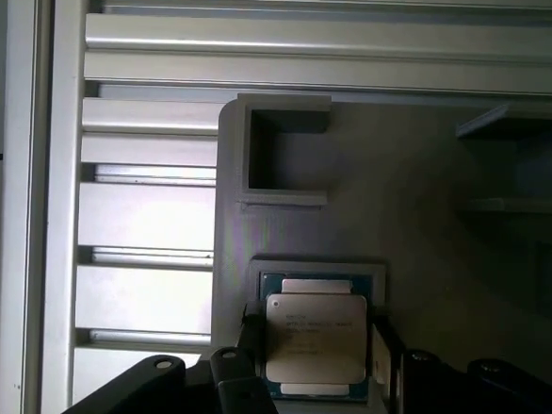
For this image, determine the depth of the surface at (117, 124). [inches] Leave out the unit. 7.1
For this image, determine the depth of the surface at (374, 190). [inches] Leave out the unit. 6.5
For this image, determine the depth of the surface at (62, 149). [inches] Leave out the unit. 7.1
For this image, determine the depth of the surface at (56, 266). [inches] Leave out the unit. 7.1
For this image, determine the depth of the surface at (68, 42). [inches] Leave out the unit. 7.1
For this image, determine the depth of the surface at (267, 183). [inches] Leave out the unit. 6.6
